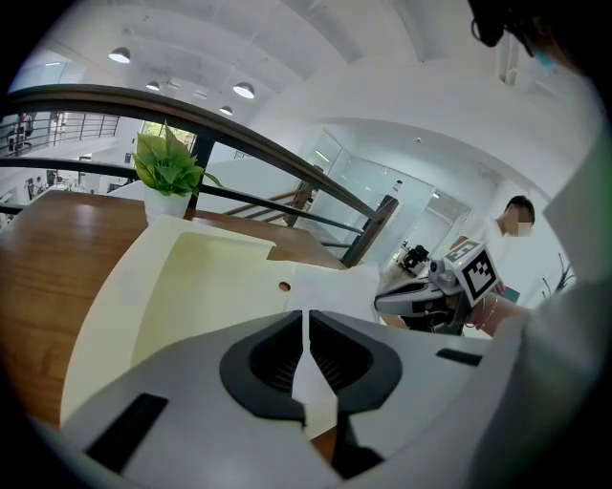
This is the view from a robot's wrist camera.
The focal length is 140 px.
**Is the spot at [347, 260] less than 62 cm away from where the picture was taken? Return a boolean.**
false

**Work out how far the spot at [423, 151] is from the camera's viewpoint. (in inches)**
That's 88 in.

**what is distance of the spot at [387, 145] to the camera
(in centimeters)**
Approximately 279 cm.

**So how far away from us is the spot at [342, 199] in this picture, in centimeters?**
87 cm or so.

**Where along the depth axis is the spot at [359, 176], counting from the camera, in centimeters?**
Looks like 361 cm.

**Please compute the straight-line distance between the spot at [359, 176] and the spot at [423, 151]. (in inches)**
It's about 67 in.

